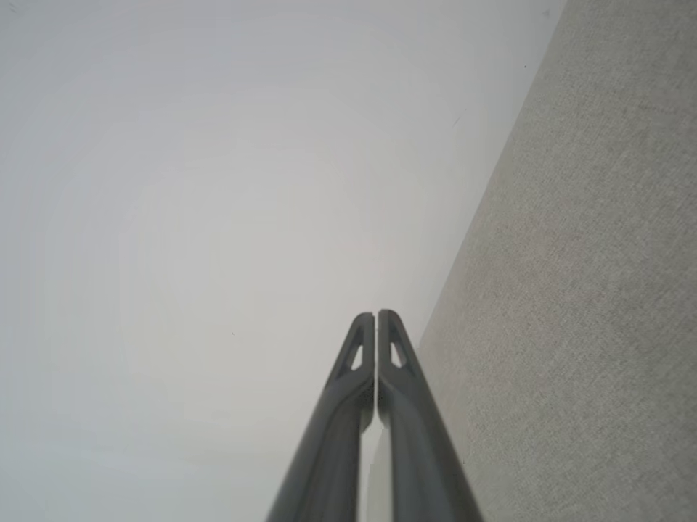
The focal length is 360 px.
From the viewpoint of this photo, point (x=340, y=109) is 0.51 meters away.
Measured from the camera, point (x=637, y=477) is 0.15 meters away.
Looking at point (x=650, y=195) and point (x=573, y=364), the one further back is point (x=573, y=364).
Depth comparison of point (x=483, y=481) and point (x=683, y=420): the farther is point (x=483, y=481).
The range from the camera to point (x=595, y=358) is 0.18 meters.
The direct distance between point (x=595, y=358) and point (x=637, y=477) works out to 0.06 meters.
